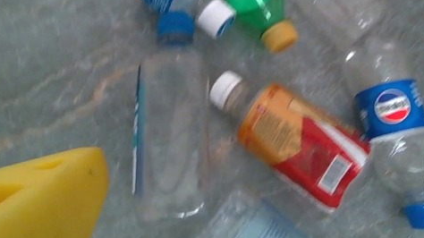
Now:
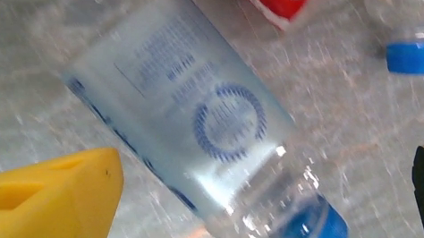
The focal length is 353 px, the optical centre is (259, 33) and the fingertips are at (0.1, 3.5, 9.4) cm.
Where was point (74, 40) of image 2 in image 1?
out of view
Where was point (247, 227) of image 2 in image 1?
out of view
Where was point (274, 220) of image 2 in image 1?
out of view
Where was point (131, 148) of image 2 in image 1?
out of view
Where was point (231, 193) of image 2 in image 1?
out of view
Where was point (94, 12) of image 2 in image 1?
[226, 228]
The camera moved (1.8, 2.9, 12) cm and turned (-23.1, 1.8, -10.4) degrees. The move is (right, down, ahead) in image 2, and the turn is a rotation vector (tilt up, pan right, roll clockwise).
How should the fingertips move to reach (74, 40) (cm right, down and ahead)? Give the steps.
In image 1: out of view, so can't triangulate
Depth ≈ 12.3 cm
Right of the camera = (x − centre x) × depth / focal length = (74 − 259) × 12.3 / 353 = -6.4 cm
Down from the camera = (y − centre y) × depth / focal length = (40 − 33) × 12.3 / 353 = 0.2 cm
From the fingertips = (right, down, depth) − fingertips = (-6.4, 0.2, 12.3) − (0.1, 3.5, 9.4) = (-6.5, -3.3, 2.9) cm
Would the fingertips close on that exact spot? no
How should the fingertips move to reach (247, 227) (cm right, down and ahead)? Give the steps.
In image 1: out of view, so can't triangulate
Depth ≈ 13.7 cm
Right of the camera = (x − centre x) × depth / focal length = (247 − 259) × 13.7 / 353 = -0.5 cm
Down from the camera = (y − centre y) × depth / focal length = (227 − 33) × 13.7 / 353 = 7.5 cm
From the fingertips = (right, down, depth) − fingertips = (-0.5, 7.5, 13.7) − (0.1, 3.5, 9.4) = (-0.6, 4.0, 4.3) cm
Would the fingertips close on that exact spot? no
